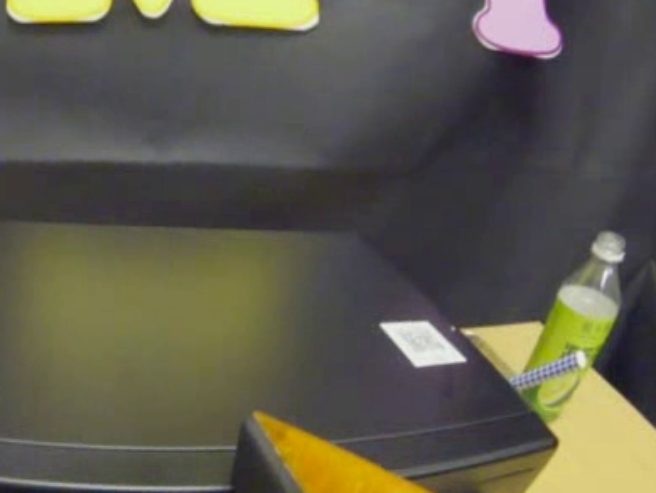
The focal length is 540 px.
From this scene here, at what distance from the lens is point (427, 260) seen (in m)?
0.724

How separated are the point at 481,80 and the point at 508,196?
18.5 centimetres

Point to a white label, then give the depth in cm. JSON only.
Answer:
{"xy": [424, 343], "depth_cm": 24.2}

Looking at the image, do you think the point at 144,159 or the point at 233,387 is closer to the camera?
the point at 233,387

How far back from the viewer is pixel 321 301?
271 millimetres

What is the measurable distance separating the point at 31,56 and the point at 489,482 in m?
0.555

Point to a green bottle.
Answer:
[575,326]

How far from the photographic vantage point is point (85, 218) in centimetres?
52.3

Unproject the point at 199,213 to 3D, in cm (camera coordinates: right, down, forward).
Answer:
(-13.8, -4.1, 57.4)

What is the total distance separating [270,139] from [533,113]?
0.405 metres

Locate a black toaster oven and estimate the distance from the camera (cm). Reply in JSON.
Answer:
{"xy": [105, 331], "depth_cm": 20.7}

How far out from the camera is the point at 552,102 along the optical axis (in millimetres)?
732

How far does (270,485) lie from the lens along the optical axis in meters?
0.120

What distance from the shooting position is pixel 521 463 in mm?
182

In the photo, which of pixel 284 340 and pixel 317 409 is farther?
pixel 284 340

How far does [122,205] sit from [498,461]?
18.83 inches

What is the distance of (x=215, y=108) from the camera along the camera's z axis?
55.1cm

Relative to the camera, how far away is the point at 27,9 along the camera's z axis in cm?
44.2

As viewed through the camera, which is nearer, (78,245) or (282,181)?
(78,245)

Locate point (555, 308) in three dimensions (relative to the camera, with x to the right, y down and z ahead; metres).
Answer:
(0.210, 0.061, 0.447)
